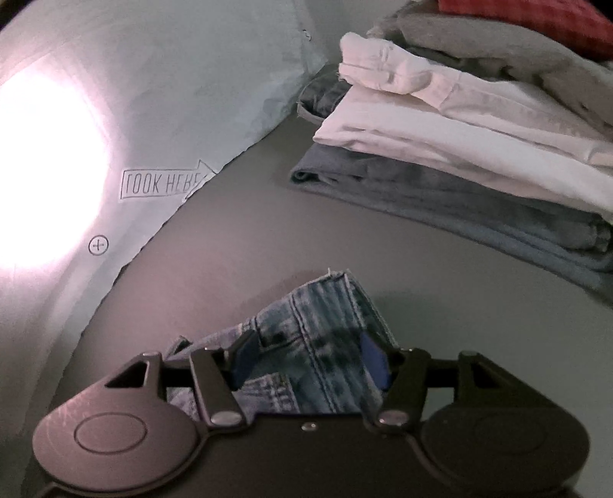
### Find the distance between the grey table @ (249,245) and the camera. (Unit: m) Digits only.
0.26

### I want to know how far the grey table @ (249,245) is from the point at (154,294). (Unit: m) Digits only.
0.12

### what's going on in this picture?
a gripper is over a piece of blue denim clothing on a grey surface, with a stack of folded clothes nearby and a pale sheet of material off to the left.

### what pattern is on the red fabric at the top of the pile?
it has a checked pattern.

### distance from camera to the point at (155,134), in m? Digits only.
0.28

